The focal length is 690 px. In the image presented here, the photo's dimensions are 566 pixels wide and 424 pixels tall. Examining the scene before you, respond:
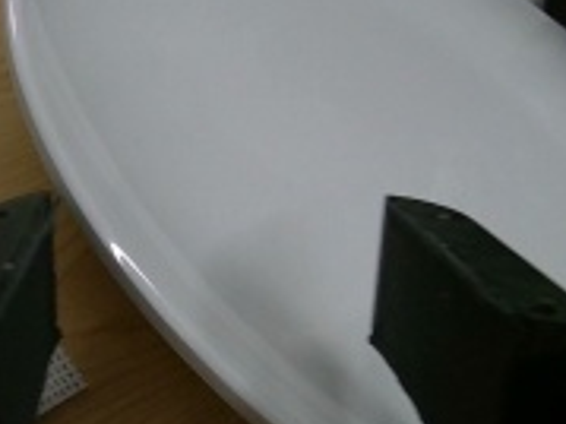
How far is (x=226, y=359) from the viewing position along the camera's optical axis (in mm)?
100

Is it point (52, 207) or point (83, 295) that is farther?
point (83, 295)

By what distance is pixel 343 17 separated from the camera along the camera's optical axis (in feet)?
0.69

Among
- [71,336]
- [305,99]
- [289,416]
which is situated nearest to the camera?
[289,416]

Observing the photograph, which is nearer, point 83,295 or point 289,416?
point 289,416

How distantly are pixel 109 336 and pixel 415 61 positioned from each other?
0.14 metres

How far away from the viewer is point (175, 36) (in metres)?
0.16

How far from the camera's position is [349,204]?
0.17m

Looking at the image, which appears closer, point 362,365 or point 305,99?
point 362,365

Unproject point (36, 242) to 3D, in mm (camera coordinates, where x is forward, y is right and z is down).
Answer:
(81, -30, 4)

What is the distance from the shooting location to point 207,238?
13.6cm

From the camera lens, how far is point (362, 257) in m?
0.16

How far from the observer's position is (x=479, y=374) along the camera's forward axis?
79mm

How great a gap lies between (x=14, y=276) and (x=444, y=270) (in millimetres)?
50

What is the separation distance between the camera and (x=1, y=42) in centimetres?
16.0

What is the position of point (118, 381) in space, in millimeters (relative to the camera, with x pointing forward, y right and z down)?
(126, -31, 32)

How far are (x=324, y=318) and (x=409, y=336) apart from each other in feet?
0.16

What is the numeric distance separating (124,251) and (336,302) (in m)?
0.06

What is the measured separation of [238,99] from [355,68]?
0.05m

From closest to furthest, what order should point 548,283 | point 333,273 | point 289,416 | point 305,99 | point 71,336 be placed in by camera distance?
point 548,283
point 289,416
point 71,336
point 333,273
point 305,99

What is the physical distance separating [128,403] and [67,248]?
1.34 inches

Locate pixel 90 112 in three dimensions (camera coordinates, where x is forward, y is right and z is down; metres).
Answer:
(0.130, -0.038, -0.019)

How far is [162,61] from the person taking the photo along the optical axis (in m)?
0.15
